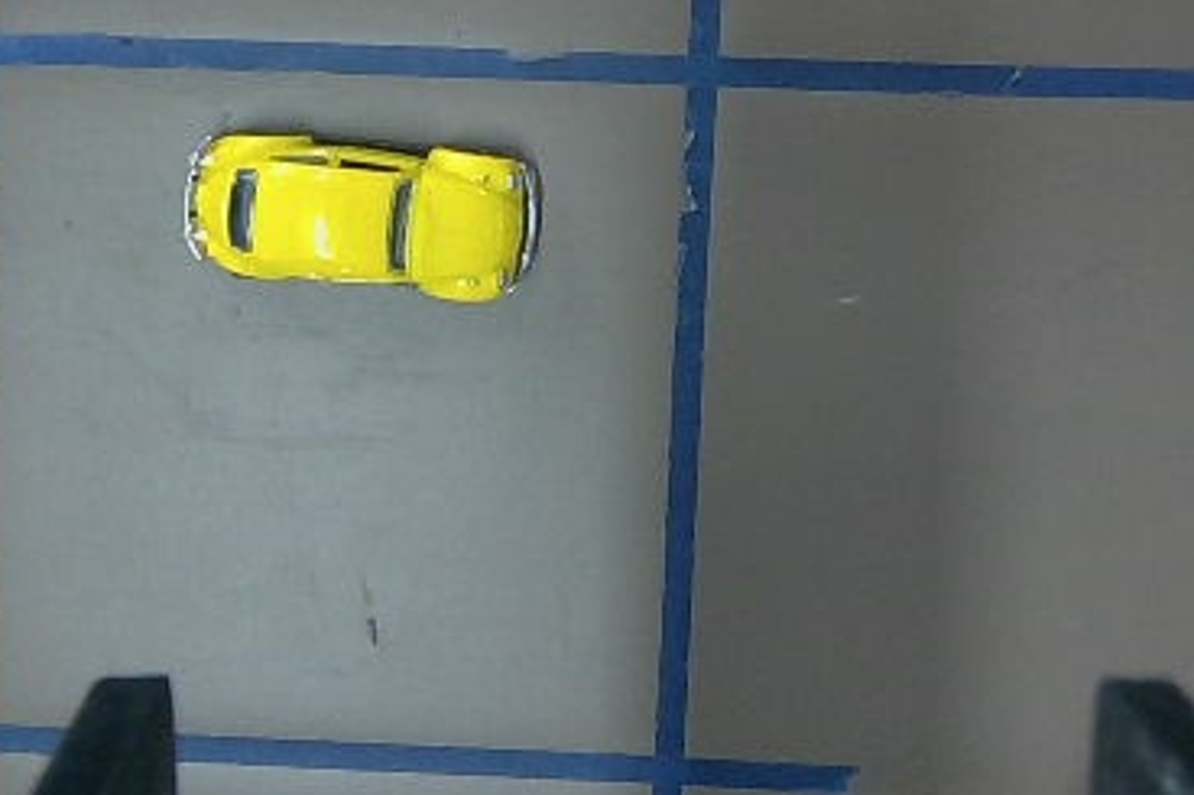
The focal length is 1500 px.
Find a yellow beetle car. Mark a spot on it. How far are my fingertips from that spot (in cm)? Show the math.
Where the fingertips would meet: at (622, 714), depth: about 16.0 cm
Yellow beetle car: at (442, 219), depth: about 46.9 cm
Ahead = object depth - fingertip depth = 46.9 - 16.0 = 30.9 cm
Right of the fingertips: about -3.2 cm
Down from the fingertips: about -4.4 cm
Straight-line distance = sqrt(ahead^2 + right^2 + down^2) = sqrt(30.9^2 + (-3.2)^2 + (-4.4)^2) = 31.4 cm
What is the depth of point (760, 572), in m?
0.507
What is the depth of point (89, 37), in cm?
49.9
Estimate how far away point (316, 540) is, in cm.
51.2
